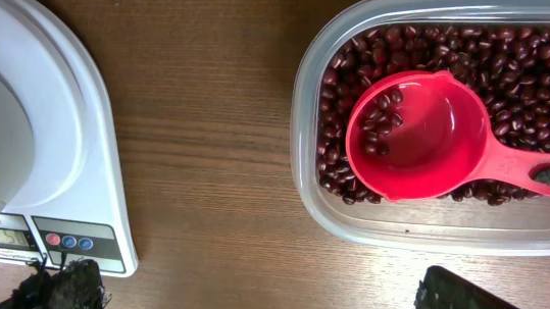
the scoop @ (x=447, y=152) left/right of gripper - Right.
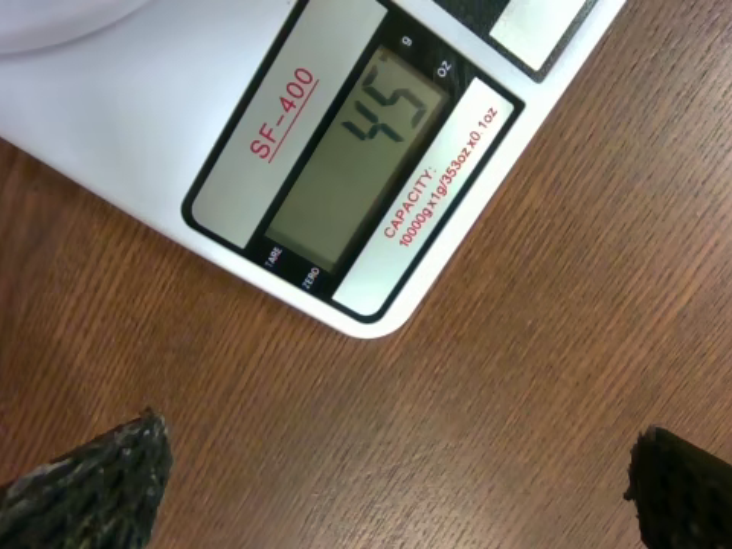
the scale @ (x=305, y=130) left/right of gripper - Left.
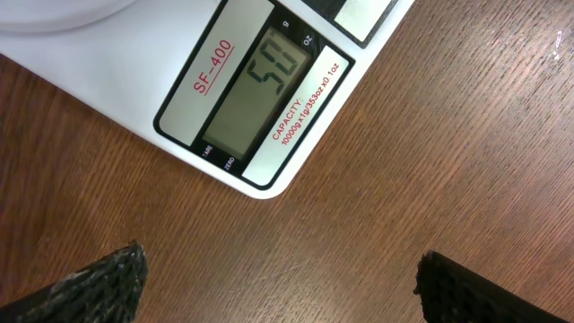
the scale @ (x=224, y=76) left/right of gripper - Left.
